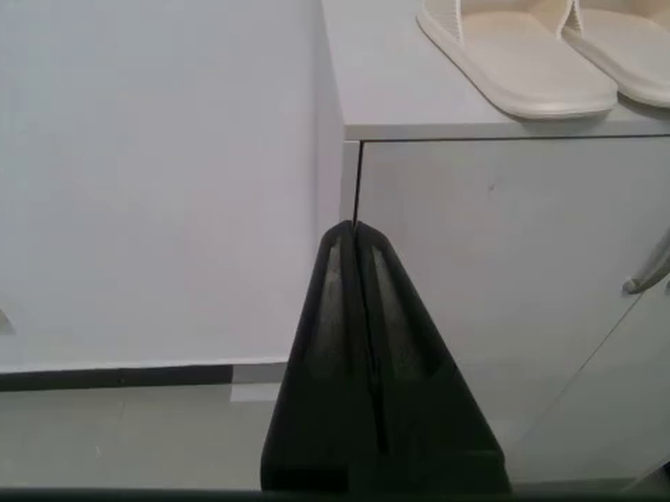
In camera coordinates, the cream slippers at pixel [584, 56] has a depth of 0.259 metres.
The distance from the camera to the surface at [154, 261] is 0.595 metres.
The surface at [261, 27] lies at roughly 0.420 metres from the camera.
